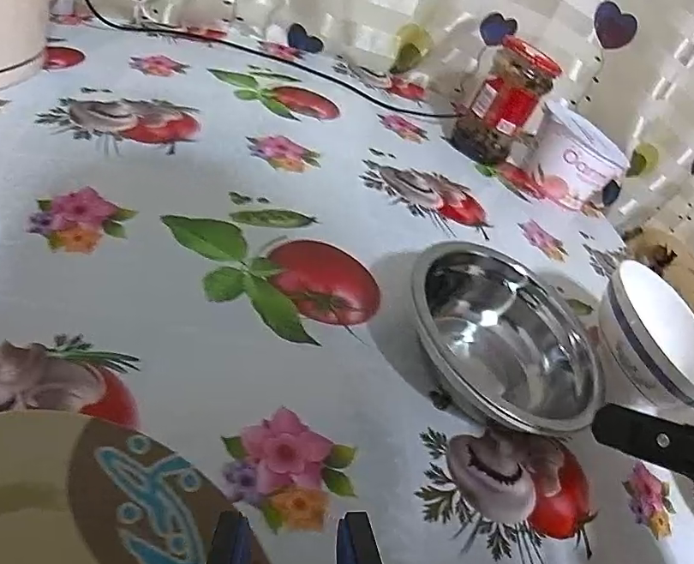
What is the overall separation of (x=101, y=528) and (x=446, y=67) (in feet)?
2.01

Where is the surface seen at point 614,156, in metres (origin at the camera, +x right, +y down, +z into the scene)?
(0.303, -0.155, 0.536)

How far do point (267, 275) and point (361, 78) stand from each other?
0.40m

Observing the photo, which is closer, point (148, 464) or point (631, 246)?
point (148, 464)

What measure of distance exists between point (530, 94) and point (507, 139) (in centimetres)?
5.8

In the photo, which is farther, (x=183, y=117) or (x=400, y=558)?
(x=183, y=117)

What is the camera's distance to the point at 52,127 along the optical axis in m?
0.32

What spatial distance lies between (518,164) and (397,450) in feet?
1.52

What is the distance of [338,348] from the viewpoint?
268mm

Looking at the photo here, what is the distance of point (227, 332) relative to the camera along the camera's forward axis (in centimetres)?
24.8

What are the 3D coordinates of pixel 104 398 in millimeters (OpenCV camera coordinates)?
(-100, 45, 198)

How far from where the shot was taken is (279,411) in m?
0.23

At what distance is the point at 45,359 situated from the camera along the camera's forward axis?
0.20 metres

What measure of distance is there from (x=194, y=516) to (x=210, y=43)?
52.6 centimetres

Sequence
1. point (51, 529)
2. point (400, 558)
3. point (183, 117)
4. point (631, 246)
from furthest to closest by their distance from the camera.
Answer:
point (631, 246)
point (183, 117)
point (400, 558)
point (51, 529)

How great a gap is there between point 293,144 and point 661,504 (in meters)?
0.38

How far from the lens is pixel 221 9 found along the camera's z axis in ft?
1.74

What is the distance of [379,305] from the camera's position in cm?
30.4

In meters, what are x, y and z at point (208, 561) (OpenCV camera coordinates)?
(-0.026, 0.053, 0.087)

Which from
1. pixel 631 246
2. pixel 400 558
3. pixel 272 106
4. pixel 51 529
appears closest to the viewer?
pixel 51 529

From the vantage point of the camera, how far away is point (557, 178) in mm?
547

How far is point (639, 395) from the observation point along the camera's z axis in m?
0.29

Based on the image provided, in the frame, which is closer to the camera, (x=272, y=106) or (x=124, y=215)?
(x=124, y=215)
